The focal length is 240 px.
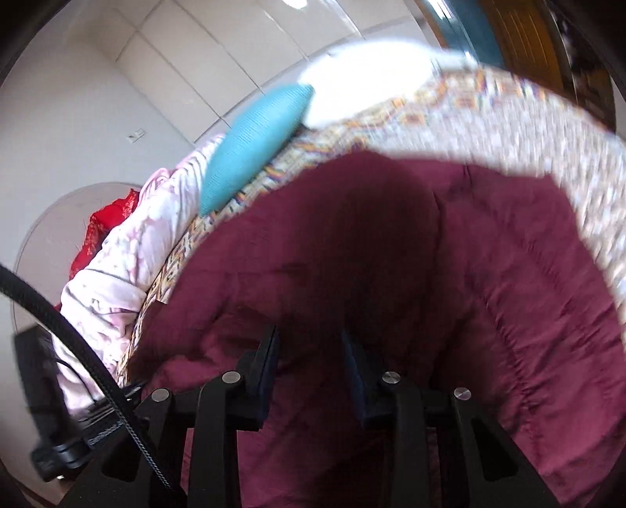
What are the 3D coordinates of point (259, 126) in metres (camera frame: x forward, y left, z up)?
(0.499, 0.128, 0.344)

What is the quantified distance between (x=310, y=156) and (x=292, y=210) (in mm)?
351

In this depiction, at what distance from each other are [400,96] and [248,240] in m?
0.520

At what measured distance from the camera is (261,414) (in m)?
0.066

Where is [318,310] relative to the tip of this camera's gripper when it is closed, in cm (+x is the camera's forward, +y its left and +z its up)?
(0.3, -0.2, 1.3)

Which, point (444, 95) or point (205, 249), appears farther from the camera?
point (444, 95)

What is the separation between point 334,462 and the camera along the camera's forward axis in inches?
3.57

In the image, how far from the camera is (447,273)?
0.129 m

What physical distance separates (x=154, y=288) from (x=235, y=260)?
60.1 centimetres

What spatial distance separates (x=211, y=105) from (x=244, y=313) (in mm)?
2052

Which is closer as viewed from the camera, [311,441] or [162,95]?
[311,441]

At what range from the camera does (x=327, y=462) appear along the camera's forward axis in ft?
0.300

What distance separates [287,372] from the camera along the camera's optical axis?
0.119 m

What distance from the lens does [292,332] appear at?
5.13 inches

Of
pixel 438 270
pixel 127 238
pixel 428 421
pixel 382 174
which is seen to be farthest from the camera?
pixel 127 238

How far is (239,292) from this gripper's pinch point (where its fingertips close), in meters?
0.059

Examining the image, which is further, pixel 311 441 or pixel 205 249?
pixel 205 249

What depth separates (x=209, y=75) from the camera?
1259mm

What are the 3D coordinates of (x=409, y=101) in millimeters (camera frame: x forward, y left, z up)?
(388, -207, 355)

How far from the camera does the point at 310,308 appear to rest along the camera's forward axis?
0.134 m

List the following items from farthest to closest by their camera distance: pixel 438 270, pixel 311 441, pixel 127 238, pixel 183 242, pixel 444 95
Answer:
pixel 183 242
pixel 127 238
pixel 444 95
pixel 438 270
pixel 311 441

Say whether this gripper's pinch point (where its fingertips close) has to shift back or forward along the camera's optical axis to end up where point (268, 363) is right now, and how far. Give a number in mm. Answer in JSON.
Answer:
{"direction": "back", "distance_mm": 39}

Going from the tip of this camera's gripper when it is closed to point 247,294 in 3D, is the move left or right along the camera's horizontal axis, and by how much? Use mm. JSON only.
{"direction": "left", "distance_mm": 43}

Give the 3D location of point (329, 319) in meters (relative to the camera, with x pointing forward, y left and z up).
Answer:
(0.129, -0.009, -0.028)

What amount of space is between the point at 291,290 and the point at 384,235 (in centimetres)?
6.8

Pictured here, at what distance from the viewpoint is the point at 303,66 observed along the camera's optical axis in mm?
1241

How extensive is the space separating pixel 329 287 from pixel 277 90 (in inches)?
22.82
